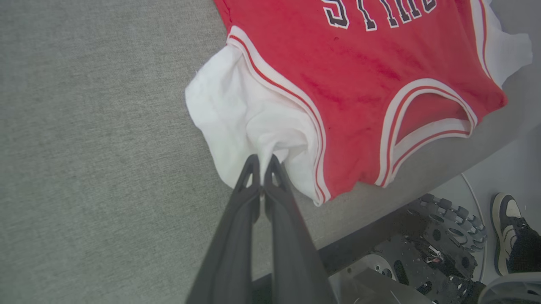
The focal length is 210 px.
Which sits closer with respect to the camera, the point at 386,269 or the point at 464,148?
the point at 464,148

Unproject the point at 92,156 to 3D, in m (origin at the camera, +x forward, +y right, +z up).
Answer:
(0.137, -0.121, -0.008)

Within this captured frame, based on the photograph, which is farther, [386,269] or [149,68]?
[386,269]

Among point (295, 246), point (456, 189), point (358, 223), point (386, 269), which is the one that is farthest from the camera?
point (456, 189)

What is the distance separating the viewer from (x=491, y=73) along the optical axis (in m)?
0.25

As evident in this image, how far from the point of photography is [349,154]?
182 mm

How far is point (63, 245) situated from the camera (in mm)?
129

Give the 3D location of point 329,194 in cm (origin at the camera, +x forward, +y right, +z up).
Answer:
(17.1, 4.9, -4.1)

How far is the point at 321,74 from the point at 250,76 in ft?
0.21

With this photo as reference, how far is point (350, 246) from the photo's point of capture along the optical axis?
0.41 m

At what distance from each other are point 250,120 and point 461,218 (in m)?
0.54

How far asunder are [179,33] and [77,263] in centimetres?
18.0

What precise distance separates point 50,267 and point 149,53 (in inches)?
6.37

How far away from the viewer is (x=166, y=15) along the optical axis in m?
0.16

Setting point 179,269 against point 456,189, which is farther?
point 456,189

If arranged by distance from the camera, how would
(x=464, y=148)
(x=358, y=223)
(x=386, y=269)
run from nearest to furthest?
(x=358, y=223) → (x=464, y=148) → (x=386, y=269)

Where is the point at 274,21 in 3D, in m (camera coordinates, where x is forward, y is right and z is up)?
(0.177, 0.003, 0.106)

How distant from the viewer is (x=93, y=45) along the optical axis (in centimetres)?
14.5

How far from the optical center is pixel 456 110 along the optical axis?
22.8 centimetres

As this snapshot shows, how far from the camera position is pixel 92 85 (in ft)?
0.46

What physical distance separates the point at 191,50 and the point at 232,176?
0.10 m

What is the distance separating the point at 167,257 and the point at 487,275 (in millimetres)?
1004

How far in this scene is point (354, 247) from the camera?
1.373 ft
